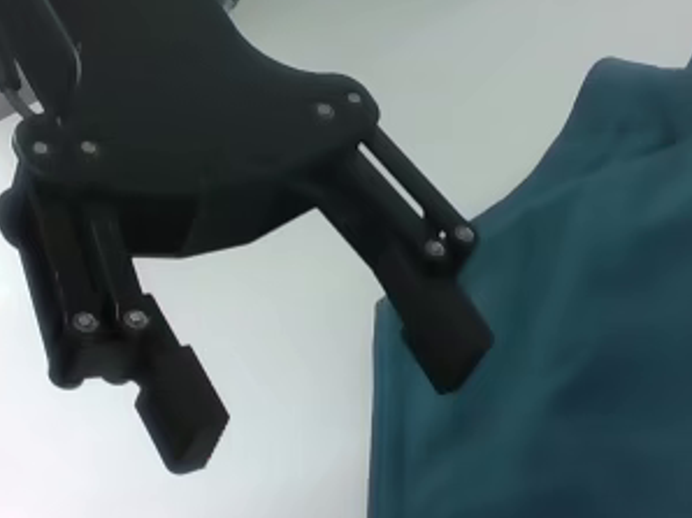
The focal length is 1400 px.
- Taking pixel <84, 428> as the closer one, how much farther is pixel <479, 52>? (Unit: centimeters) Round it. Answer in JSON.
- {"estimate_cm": 9}
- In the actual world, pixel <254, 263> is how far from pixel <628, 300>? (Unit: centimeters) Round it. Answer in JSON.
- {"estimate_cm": 17}
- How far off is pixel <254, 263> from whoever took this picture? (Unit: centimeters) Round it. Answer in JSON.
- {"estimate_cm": 56}
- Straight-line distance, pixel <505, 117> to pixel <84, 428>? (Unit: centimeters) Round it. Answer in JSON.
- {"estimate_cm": 20}
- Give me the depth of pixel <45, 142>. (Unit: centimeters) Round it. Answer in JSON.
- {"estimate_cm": 28}
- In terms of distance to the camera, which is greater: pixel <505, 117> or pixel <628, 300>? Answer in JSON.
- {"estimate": "pixel <505, 117>"}
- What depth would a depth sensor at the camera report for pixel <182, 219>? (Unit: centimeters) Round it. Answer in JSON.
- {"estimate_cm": 29}
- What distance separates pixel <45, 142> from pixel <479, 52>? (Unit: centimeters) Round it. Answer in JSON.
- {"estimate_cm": 36}
